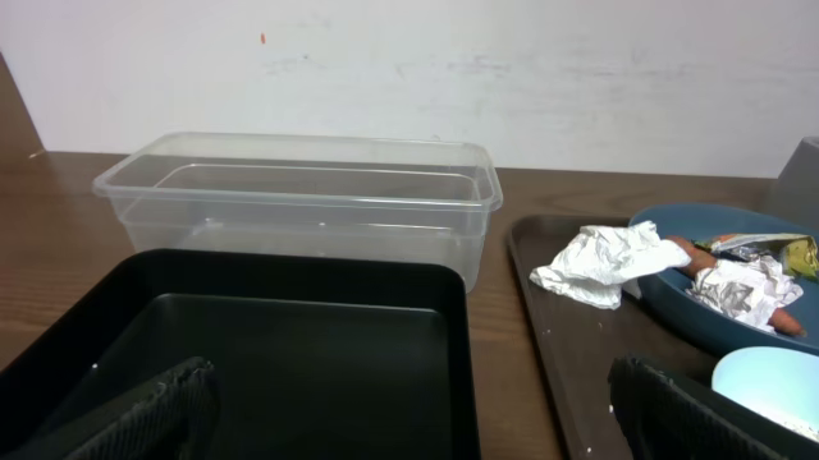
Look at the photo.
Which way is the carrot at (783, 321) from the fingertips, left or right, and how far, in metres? 0.296 metres right.
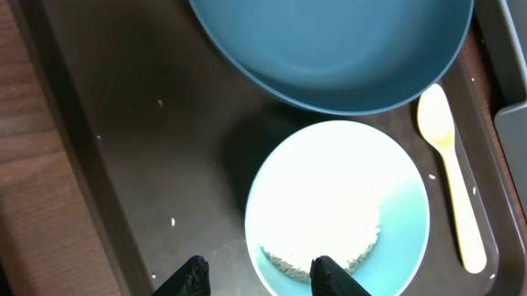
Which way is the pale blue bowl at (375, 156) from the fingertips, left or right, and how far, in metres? 0.078 metres right.
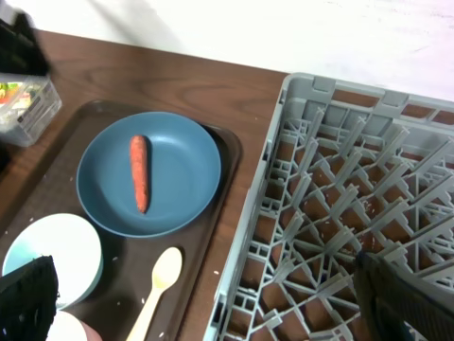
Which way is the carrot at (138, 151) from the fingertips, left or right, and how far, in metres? 0.096 metres left.
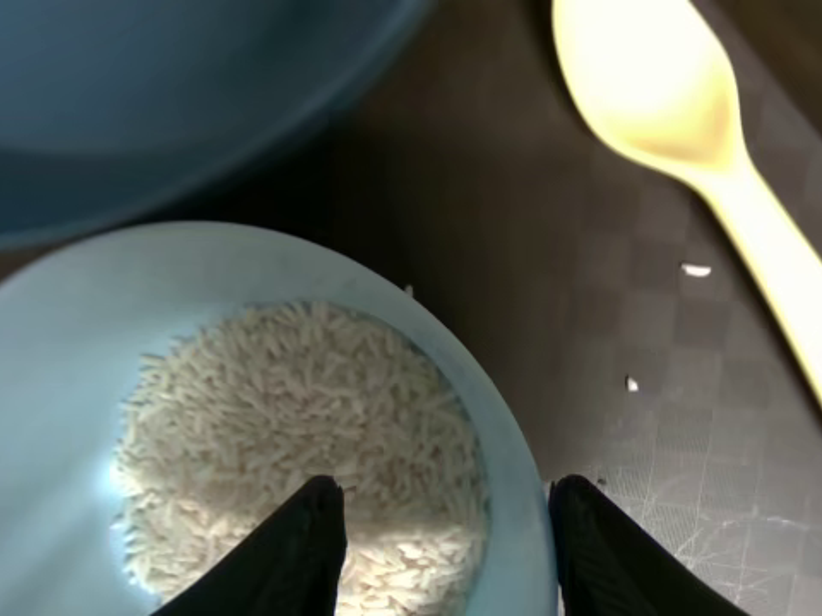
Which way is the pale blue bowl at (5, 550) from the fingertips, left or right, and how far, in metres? 0.090 metres left.
